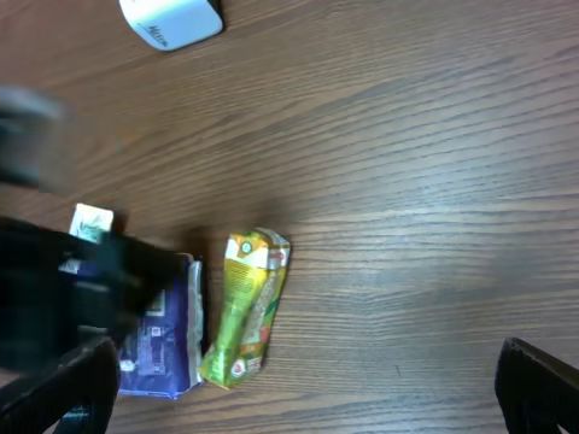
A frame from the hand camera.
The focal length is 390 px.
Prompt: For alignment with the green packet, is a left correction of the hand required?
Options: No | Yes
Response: Yes

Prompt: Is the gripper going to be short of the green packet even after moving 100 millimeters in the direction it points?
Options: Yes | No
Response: Yes

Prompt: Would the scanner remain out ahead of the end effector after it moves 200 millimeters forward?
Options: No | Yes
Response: Yes

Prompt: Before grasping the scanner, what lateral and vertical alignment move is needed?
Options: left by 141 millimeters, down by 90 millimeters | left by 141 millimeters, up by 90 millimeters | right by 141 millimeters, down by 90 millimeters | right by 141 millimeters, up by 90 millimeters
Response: left by 141 millimeters, up by 90 millimeters

